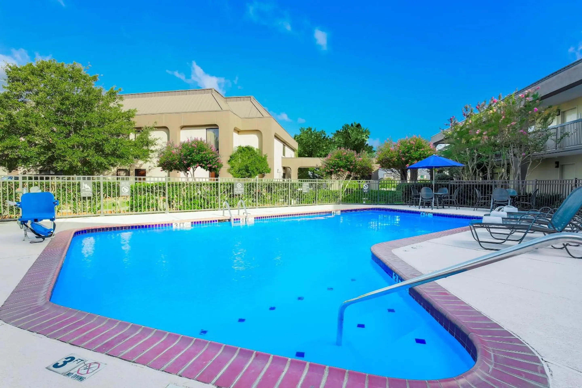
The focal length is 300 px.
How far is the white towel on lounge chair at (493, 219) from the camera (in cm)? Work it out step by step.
Opposite edges: (482, 219), (502, 220)
Real size ≈ 39.0 cm
Apparent size = √((502 - 482)² + (220 - 219)²) = 20 px
Distance from the camera = focal length × real size / apparent size = 300 × 39.0 / 20 = 585.0 cm
